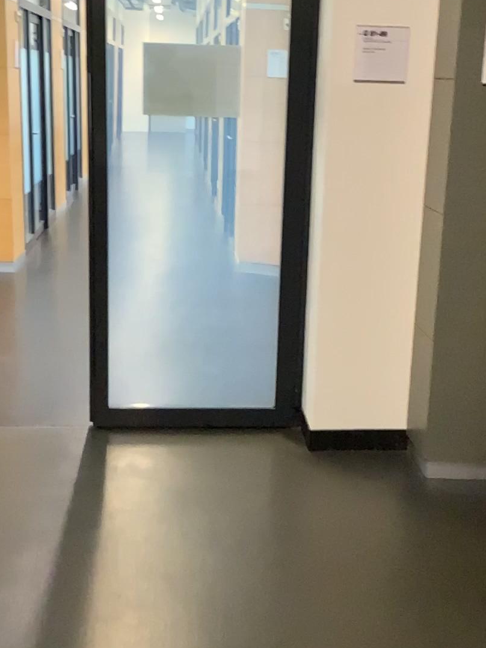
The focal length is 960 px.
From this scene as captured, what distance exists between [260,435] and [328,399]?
0.36 metres

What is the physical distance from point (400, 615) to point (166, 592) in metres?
0.72

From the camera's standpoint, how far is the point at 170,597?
9.80ft

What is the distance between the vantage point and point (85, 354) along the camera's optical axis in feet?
14.4

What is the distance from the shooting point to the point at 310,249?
4.07 m

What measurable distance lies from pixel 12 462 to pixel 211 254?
1222mm

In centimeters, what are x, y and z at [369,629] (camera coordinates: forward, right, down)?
(284, 37, 90)

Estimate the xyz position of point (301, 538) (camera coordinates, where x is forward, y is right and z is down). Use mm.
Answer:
(3393, 206, 754)

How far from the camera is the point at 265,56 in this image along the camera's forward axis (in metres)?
4.03

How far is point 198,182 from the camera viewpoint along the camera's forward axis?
13.7 ft

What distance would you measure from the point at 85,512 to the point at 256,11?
7.02 feet

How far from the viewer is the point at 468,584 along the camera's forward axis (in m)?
3.10

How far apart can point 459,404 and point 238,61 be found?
1693 millimetres

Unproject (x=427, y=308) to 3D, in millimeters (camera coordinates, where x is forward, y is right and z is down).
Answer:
(3943, 762, -62)

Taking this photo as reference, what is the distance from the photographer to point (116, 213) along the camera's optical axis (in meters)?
4.22

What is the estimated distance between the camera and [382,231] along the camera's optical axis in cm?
395

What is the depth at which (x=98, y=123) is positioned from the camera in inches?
162
